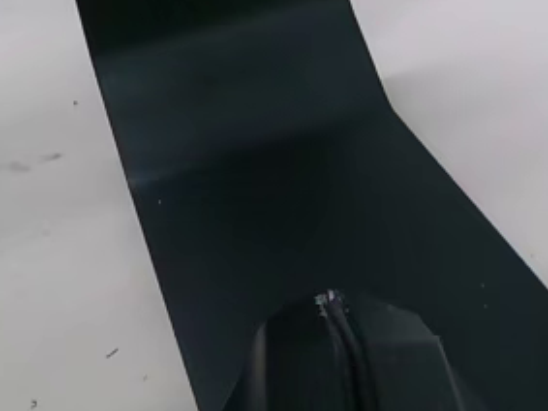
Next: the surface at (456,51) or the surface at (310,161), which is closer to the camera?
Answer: the surface at (310,161)
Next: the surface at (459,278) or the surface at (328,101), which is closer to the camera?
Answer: the surface at (459,278)
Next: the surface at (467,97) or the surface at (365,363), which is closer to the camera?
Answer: the surface at (365,363)
